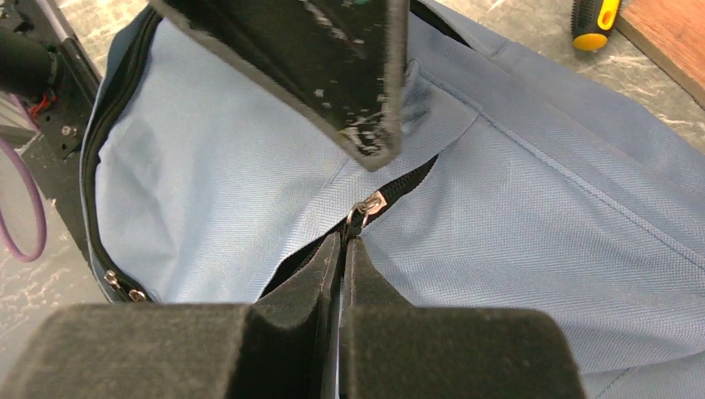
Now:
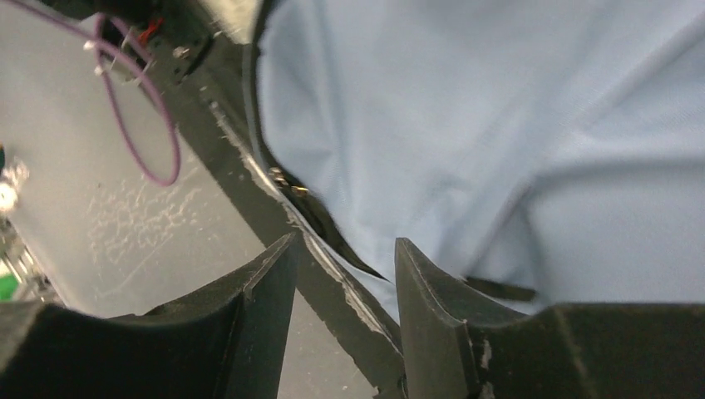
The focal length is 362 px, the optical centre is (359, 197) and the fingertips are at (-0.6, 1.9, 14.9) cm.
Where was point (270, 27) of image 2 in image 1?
[109, 139]
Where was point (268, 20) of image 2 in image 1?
[112, 131]
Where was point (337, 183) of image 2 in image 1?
[177, 286]
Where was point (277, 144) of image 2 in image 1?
[112, 246]
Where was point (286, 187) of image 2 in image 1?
[121, 290]
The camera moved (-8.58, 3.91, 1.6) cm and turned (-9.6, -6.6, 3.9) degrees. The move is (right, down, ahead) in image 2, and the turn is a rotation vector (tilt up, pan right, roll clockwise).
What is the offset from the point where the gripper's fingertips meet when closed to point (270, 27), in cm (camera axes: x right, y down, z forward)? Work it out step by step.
In image 1: (109, 139)
Lens distortion: small
Without the rotation = (109, 139) rotated by (9.6, 6.6, -3.9) degrees = (154, 96)
Disparity in x = 154 − 270 = -116 px
Pixels from centre = 154 − 359 = -205 px
Depth = (focal length × move right − pixels from centre × move ahead) / disparity = (362 × (-8.58) − (-205) × 1.6) / (-116) = (-3105.96 − (-328)) / (-116) = -2777.96 / (-116) = 23.9 cm
Right of the camera = (x − centre x) × depth / focal length = (270 − 359) × 23.9 / 362 = -5.9 cm
Down from the camera = (y − centre y) × depth / focal length = (27 − 197) × 23.9 / 362 = -11.2 cm
From the fingertips = (right, down, depth) − fingertips = (-5.9, -11.2, 23.9) − (-0.6, 1.9, 14.9) = (-5.3, -13.1, 9.0) cm
Between the fingers? no
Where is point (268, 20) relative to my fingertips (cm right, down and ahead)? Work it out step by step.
In image 1: (112, 131)
Lens distortion: small
Without the rotation = (112, 131) rotated by (9.6, 6.6, -3.9) degrees = (155, 88)
Disparity in x = 155 − 268 = -113 px
Pixels from centre = 155 − 359 = -204 px
Depth = (focal length × move right − pixels from centre × move ahead) / disparity = (362 × (-8.58) − (-204) × 1.6) / (-113) = (-3105.96 − (-326.4)) / (-113) = -2779.56 / (-113) = 24.6 cm
Right of the camera ≈ -6.2 cm
Down from the camera ≈ -12.2 cm
From the fingertips = (right, down, depth) − fingertips = (-6.2, -12.2, 24.6) − (-0.6, 1.9, 14.9) = (-5.6, -14.1, 9.7) cm
Between the fingers? no
